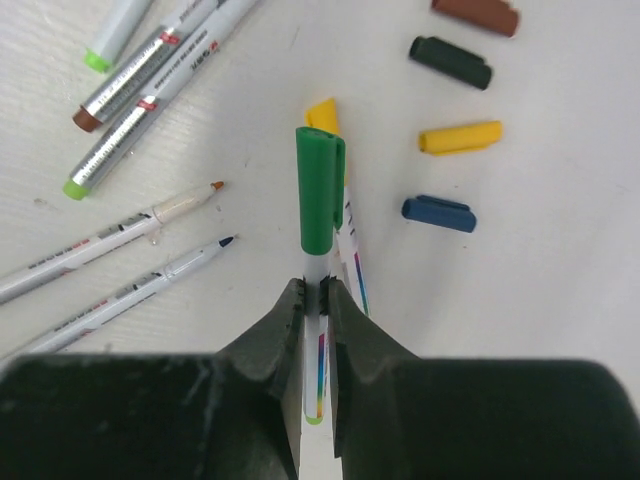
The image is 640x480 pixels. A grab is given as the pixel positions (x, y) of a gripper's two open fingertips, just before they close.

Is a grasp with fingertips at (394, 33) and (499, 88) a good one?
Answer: Yes

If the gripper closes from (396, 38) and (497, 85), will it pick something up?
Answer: Yes

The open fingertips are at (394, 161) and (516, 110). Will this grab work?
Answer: Yes

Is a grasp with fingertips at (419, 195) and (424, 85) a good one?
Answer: No

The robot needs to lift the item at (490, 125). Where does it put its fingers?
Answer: [[381, 151], [527, 123]]

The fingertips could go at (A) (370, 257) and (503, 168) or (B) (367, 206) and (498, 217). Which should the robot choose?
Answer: B

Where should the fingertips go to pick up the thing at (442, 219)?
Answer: [[363, 198], [501, 225]]

